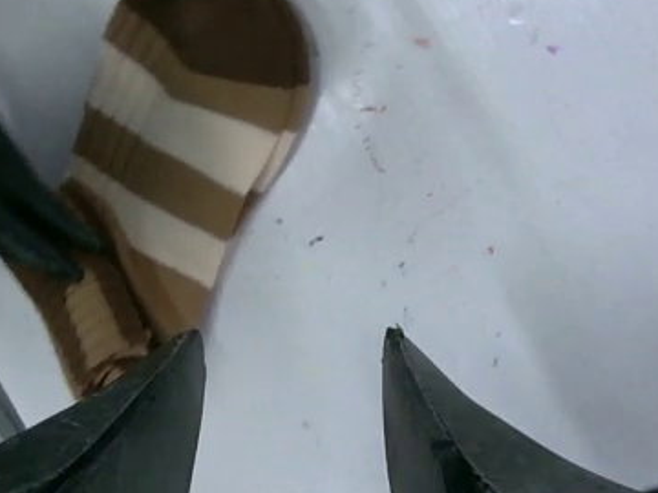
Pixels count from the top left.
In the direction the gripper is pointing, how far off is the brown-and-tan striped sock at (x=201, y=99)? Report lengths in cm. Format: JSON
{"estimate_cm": 13.4}
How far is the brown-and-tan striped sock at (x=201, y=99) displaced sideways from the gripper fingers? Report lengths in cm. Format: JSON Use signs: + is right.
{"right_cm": -3.8}
